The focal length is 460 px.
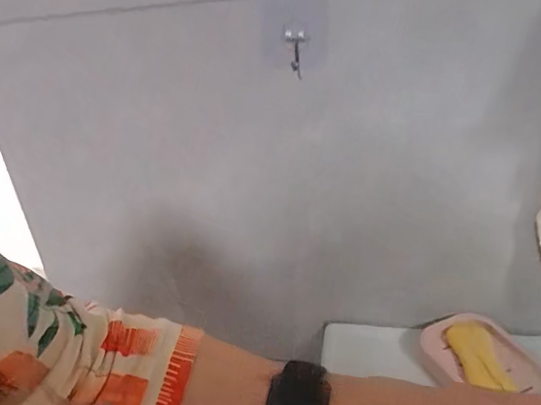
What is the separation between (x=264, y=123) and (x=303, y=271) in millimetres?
168

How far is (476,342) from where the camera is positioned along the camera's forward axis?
0.440 m

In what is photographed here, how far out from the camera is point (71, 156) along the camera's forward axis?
487 millimetres

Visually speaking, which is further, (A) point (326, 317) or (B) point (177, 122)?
(A) point (326, 317)

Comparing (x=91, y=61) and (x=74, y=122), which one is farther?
(x=74, y=122)

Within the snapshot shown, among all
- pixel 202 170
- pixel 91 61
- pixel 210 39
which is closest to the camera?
pixel 210 39

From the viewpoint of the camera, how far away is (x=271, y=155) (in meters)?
0.439

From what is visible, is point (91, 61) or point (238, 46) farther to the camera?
point (91, 61)

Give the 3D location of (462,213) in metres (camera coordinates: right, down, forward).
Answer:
(0.178, 0.011, 0.423)

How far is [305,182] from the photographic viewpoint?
446 millimetres

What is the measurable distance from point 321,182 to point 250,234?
99 millimetres

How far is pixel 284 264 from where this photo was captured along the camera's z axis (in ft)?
1.613

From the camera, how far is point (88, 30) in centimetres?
39.9

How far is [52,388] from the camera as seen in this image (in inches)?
9.76

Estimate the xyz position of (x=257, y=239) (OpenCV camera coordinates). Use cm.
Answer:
(-1.4, 3.9, 48.6)

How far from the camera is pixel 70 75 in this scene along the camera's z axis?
0.434 metres

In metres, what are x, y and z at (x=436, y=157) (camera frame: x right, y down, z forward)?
(0.155, -0.042, 0.426)

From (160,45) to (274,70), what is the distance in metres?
0.099

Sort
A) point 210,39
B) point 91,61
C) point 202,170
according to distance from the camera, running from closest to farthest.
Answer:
point 210,39 < point 91,61 < point 202,170

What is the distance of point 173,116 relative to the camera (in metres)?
0.436

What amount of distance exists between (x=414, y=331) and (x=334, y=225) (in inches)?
5.68

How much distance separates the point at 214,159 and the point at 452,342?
0.972ft

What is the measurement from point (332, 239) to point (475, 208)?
13.7 centimetres
